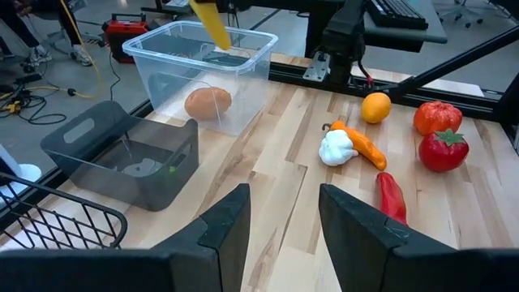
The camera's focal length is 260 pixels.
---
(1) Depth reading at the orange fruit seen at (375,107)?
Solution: ~52.9 centimetres
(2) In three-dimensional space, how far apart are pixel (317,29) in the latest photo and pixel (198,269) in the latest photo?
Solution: ~96.3 centimetres
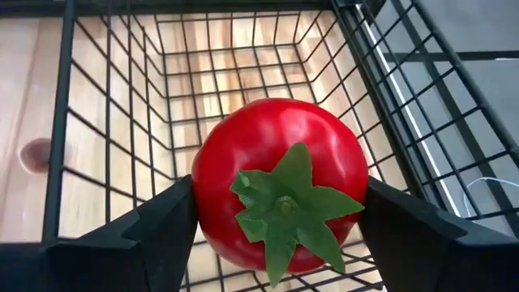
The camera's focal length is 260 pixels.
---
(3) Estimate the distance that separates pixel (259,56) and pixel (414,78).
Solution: ~151.2 centimetres
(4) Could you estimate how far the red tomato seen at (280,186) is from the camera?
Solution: ~8.1 centimetres
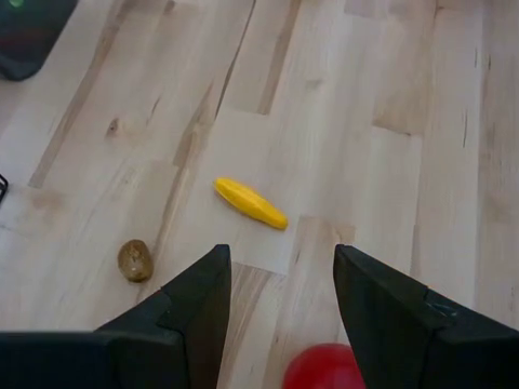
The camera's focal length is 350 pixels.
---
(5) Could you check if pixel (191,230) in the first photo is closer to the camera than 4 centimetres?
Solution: no
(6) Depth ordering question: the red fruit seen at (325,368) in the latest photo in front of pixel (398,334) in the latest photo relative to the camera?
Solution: no
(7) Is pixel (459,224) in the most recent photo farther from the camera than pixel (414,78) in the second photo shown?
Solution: no
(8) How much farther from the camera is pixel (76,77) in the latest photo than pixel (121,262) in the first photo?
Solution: 28.1 centimetres
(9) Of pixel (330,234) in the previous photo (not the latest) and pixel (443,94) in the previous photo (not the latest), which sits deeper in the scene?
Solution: pixel (443,94) in the previous photo (not the latest)
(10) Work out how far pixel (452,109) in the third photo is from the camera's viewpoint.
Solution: ~30.7 centimetres
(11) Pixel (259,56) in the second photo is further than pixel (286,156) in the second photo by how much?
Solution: ~22.4 centimetres
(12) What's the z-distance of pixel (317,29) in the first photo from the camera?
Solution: ~88.7 centimetres
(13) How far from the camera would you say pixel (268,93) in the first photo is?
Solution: ~64.5 centimetres
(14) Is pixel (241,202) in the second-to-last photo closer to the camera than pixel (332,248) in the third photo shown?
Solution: yes
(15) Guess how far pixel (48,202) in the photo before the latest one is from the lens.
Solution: ~9.8 centimetres
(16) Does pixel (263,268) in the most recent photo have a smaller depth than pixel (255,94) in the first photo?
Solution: yes
